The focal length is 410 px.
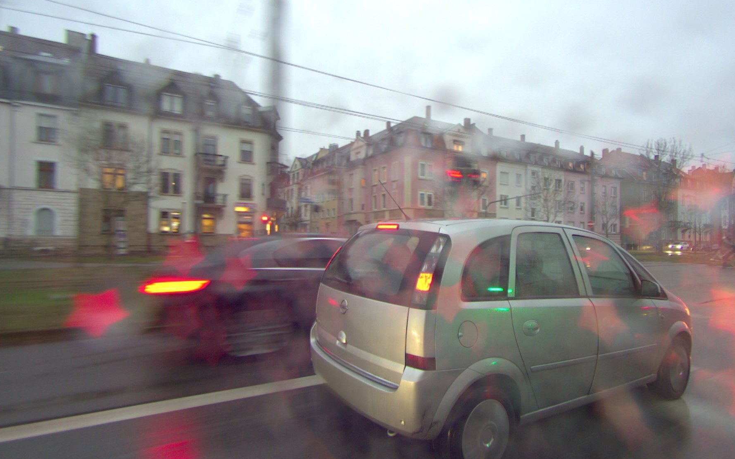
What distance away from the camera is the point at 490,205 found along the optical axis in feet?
183

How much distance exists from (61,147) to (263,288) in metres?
36.5

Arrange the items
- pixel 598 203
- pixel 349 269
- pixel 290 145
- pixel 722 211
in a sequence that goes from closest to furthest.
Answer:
pixel 349 269 → pixel 290 145 → pixel 722 211 → pixel 598 203

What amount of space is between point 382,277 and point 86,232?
125ft

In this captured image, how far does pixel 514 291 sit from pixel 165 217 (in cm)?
3846

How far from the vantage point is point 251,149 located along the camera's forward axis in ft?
131

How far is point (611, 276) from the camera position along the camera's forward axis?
335cm

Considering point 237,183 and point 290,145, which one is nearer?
point 290,145

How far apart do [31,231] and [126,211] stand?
6.51 metres

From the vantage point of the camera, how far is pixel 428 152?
5042cm

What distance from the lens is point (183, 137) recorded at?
36.8m

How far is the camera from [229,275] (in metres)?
4.57

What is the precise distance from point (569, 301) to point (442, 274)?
47.2 inches

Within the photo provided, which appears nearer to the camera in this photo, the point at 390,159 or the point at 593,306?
the point at 593,306

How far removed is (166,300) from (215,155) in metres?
36.6

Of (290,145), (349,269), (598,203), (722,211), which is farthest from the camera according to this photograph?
(598,203)

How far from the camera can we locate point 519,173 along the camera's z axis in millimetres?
58662

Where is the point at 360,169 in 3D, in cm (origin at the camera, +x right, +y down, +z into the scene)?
(-92, -808, 5747)

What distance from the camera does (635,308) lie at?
350 cm

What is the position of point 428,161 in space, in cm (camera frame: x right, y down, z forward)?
(768, -817, 5052)

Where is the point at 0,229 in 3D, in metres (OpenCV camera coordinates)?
(-27.43, 0.00, 30.43)

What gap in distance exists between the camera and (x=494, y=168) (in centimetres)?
5626

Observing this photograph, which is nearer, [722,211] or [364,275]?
[364,275]
